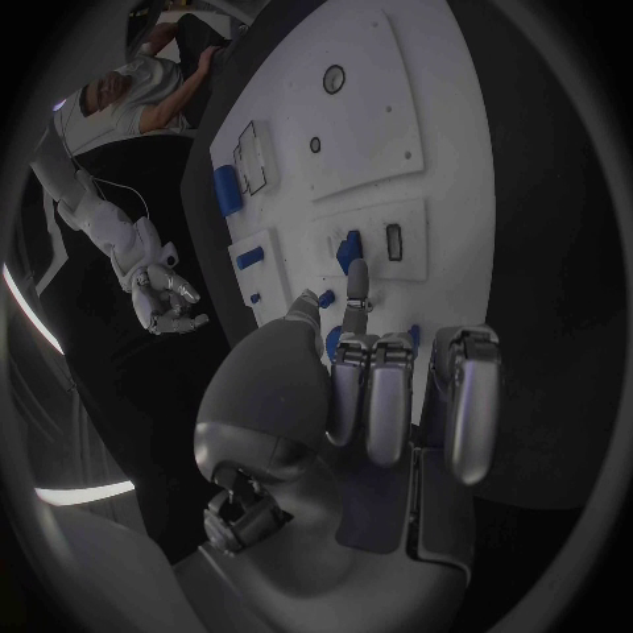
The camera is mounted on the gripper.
the surface at column 439, row 264 distance to camera: 12.0 centimetres
extra camera distance the surface at column 209, row 230 compared to the surface at column 185, row 313: 11.6 centimetres
the surface at column 377, row 303 vs the surface at column 273, row 216 nearer: The surface at column 377, row 303
viewer distance to the surface at column 406, row 228: 11.9 centimetres
the surface at column 359, row 256 camera depth: 15.0 centimetres
est. distance the surface at column 359, row 256 to the surface at column 185, row 313: 31.1 centimetres
